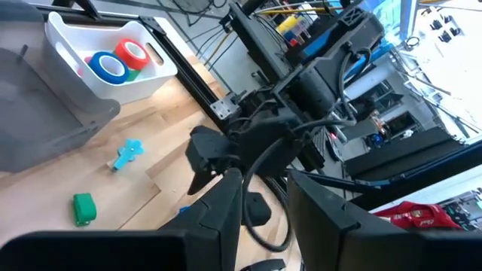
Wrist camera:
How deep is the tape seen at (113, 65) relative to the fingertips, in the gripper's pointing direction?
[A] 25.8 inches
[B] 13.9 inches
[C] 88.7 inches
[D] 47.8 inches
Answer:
B
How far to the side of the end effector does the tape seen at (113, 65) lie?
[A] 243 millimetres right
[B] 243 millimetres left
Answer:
B
